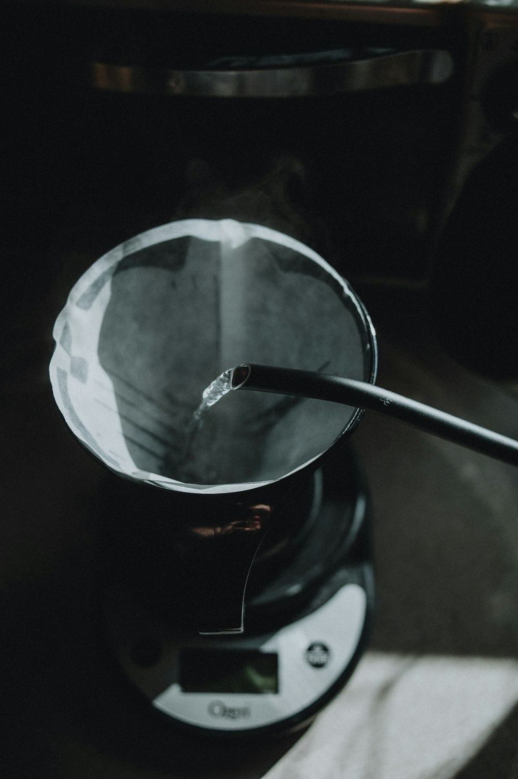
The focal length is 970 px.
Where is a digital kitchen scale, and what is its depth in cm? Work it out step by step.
Pixel: (275, 632)
Opposite edges: (156, 709), (369, 548)
Size in the image = √((369 − 156)² + (709 − 548)²) = 267 px
Actual size ≈ 13.1 cm
Distance from the camera = focal length × actual size ÷ size in the image = 970 × 13.1 ÷ 267 = 47.6 cm
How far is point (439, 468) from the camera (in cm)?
55.1
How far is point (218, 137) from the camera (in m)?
0.498
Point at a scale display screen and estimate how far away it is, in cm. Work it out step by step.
Pixel: (228, 670)
Opposite edges: (178, 669), (278, 673)
Size in the image = √((278 − 178)² + (673 − 669)²) = 100 px
Actual size ≈ 4.9 cm
Distance from the camera = focal length × actual size ÷ size in the image = 970 × 4.9 ÷ 100 = 47.5 cm
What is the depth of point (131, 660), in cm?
47.4
